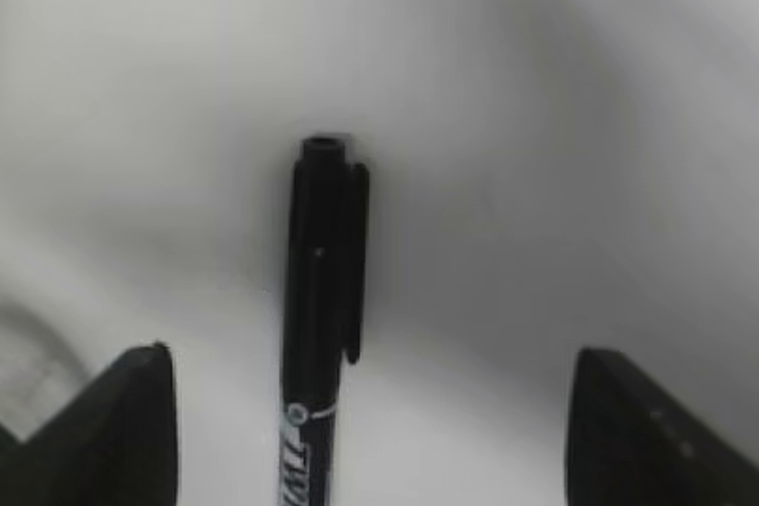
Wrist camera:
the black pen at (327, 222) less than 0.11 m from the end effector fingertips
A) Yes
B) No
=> A
